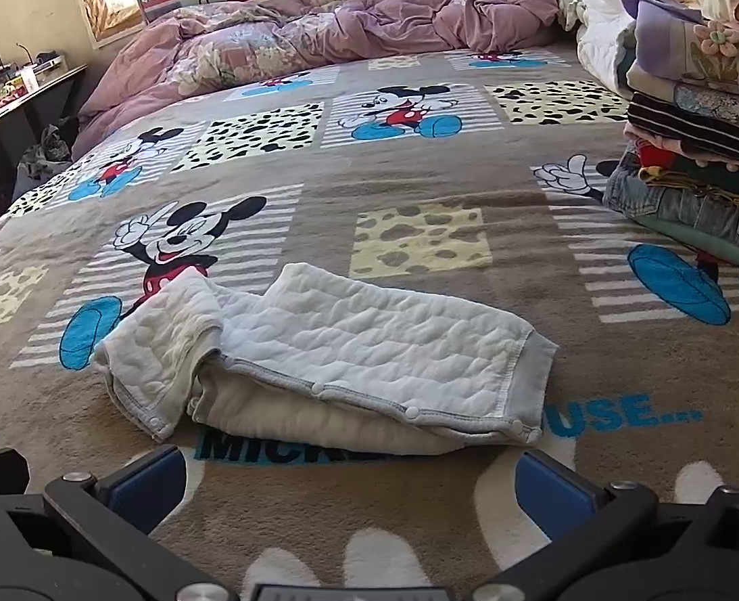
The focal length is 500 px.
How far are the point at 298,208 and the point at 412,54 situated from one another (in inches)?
37.89

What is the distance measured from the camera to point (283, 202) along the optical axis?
0.65 meters

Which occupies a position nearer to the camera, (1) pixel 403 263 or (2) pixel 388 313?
(2) pixel 388 313

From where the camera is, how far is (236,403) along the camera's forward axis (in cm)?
35.0

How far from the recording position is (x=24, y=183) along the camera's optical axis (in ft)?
5.28

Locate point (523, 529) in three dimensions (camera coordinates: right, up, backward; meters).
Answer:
(0.094, -0.136, -0.270)

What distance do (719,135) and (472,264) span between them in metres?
0.28

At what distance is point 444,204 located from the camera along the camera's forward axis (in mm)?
581

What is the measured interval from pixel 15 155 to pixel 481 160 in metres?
2.24

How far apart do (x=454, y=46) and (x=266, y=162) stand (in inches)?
34.53

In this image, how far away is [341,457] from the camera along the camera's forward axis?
1.086 ft

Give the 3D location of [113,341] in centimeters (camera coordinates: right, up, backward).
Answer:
(-22.1, -3.3, -39.5)

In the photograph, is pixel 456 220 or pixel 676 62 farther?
pixel 456 220

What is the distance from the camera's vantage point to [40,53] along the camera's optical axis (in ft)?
5.26

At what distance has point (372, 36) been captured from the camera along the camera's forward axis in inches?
53.39

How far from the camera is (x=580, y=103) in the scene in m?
0.84

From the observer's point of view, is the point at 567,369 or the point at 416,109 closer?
the point at 567,369

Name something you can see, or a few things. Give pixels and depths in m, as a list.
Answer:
- white quilted garment (331,363): 0.355 m
